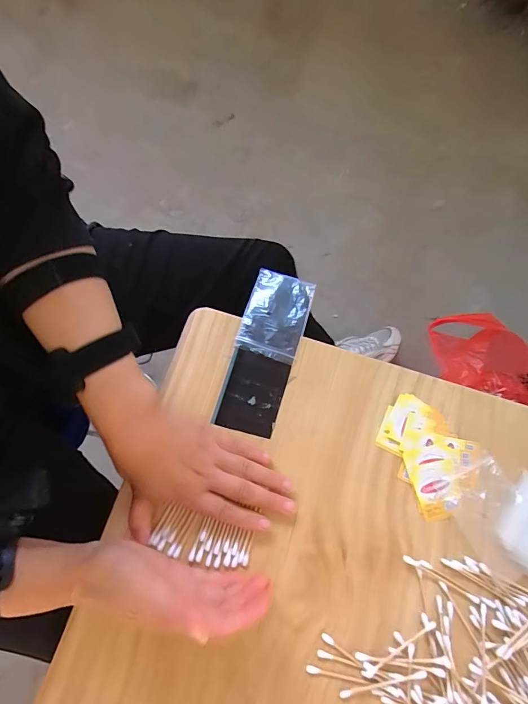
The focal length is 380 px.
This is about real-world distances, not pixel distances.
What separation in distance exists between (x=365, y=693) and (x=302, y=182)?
1328 millimetres

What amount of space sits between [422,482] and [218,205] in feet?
2.965

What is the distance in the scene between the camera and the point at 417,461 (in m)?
0.361

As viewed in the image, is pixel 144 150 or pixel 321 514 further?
pixel 144 150

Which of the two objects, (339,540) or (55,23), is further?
(55,23)

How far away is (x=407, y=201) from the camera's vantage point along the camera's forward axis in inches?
46.00

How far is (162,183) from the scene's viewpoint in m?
1.102

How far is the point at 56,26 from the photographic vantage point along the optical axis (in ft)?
3.974

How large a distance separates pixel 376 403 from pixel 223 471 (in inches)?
6.42

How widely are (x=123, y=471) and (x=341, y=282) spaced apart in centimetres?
86.8

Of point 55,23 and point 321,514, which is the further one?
point 55,23

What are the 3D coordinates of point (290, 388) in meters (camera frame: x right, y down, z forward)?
(0.027, 0.036, 0.377)

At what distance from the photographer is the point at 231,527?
0.336 m

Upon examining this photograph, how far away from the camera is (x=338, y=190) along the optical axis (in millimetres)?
1233

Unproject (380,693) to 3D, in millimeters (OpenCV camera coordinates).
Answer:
(95, 277, 305)

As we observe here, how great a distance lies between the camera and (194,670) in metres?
0.302

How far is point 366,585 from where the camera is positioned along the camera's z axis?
33.0 cm

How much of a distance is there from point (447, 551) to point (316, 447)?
147 millimetres

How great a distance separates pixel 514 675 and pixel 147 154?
1.340 meters

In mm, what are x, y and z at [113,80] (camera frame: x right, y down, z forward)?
(-482, -867, 1203)

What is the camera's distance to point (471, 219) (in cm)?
117.7
